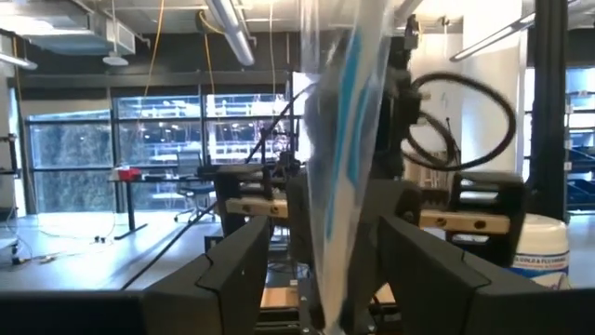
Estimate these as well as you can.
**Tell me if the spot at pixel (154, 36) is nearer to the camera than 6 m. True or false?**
true

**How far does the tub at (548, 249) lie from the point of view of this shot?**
0.37 m

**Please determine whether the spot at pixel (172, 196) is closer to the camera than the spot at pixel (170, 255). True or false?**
false

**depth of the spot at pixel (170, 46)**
4.45 m

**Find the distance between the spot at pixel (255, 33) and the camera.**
4.49 m

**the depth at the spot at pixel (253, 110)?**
4.54 m

